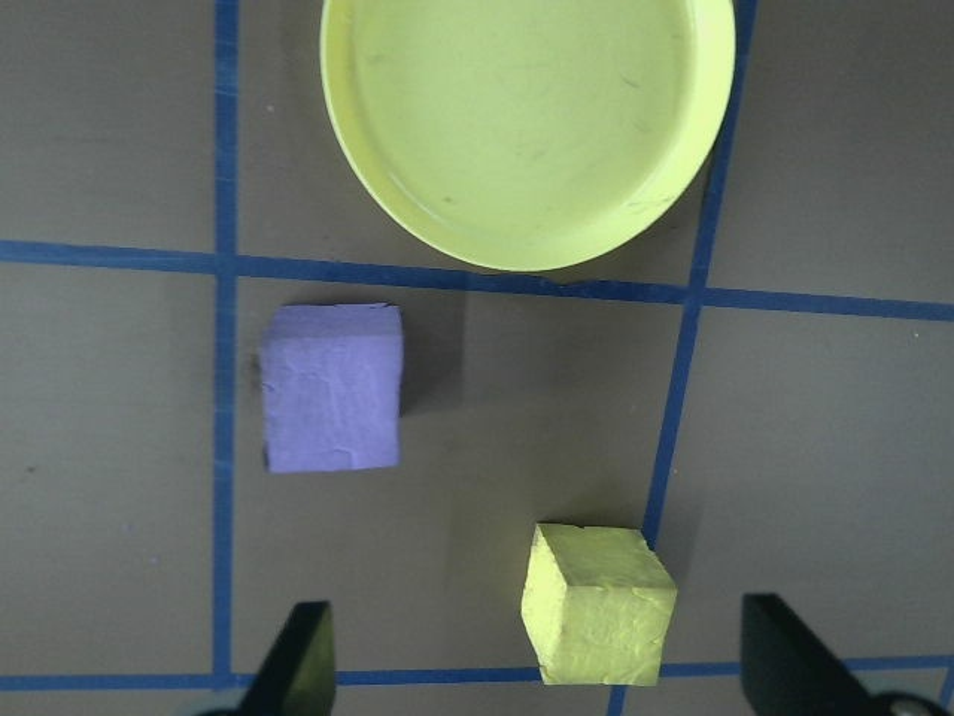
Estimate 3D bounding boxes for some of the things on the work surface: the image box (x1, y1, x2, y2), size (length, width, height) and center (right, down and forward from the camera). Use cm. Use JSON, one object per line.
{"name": "purple cube", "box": [261, 304, 402, 473], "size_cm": [6.3, 5.7, 6.1], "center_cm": [-6.5, 0.9, 32.0]}
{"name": "yellow cube", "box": [522, 524, 677, 686], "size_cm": [6.3, 6.1, 6.2], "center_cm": [6.1, 12.9, 37.3]}

